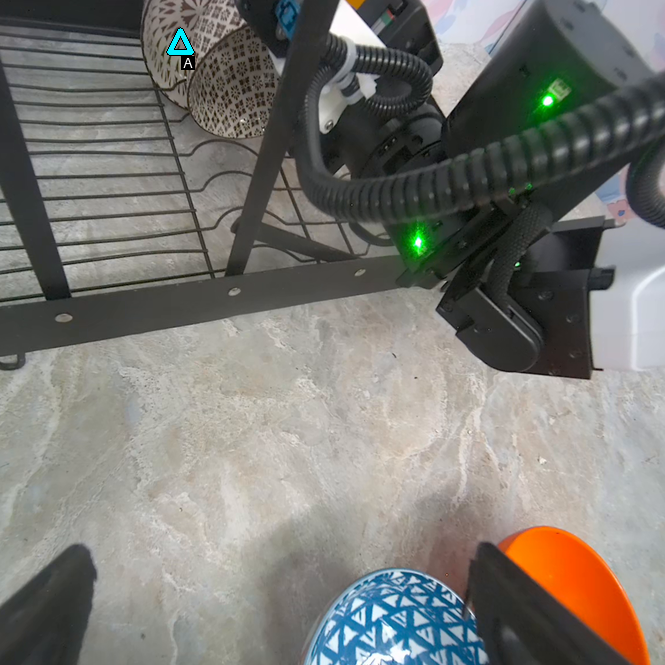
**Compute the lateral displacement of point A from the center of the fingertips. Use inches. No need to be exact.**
left by 3 inches

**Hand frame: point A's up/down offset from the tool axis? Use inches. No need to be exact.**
up by 6 inches

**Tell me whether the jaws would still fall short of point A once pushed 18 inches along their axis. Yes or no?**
no

